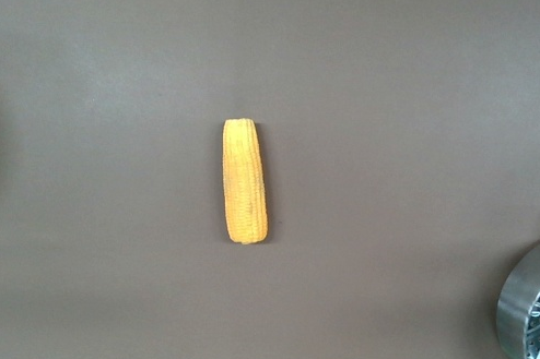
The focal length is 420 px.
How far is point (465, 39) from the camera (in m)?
0.519
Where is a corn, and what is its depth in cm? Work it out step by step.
Location: (243, 179)
Edges: (237, 119), (249, 243)
Apparent size = √((249 - 237)² + (243 - 119)²) = 125 px
True size ≈ 15.2 cm
Depth = focal length × true size / apparent size = 420 × 15.2 / 125 = 51.1 cm
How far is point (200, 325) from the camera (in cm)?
59.7
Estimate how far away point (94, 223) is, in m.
0.572
